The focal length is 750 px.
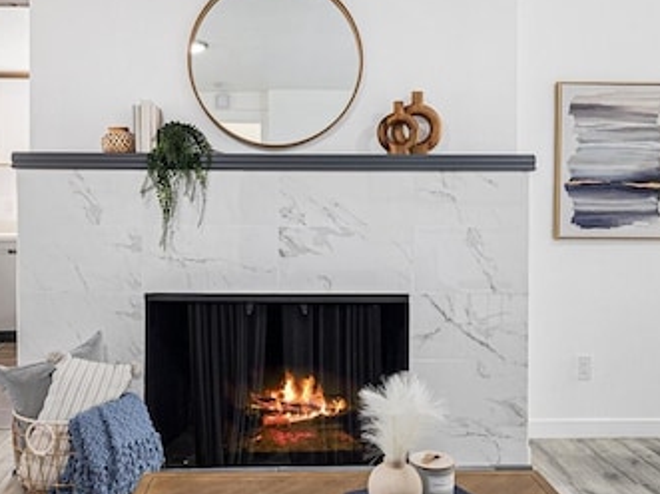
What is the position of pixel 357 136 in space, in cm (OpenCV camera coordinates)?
(13, -53, 357)

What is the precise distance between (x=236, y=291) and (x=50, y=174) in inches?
39.2

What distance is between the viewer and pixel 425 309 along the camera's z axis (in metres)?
3.50

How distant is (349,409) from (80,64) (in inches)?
80.1

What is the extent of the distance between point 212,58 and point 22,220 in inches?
45.0

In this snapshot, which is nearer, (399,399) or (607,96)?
(399,399)

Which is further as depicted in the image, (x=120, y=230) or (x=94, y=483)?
(x=120, y=230)

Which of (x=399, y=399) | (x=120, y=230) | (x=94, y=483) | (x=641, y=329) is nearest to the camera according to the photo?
(x=399, y=399)

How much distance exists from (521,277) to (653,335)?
1.00m

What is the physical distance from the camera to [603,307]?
402 centimetres

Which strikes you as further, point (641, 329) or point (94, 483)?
point (641, 329)

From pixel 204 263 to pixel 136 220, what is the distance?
0.37 metres

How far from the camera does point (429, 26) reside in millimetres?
3555

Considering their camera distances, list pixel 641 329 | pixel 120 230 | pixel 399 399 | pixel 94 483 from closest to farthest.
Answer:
pixel 399 399 < pixel 94 483 < pixel 120 230 < pixel 641 329

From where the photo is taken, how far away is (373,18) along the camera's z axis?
139 inches

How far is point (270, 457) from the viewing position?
3.44 m

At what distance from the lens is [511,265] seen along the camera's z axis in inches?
139

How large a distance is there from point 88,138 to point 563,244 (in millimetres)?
2457

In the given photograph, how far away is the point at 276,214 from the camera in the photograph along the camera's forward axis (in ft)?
11.3

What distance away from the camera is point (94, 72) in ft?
11.4

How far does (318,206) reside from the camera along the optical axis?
344cm

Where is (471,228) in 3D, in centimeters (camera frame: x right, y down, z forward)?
(65, -9, 350)

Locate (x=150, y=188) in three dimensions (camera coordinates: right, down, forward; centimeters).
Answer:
(-82, -27, 336)
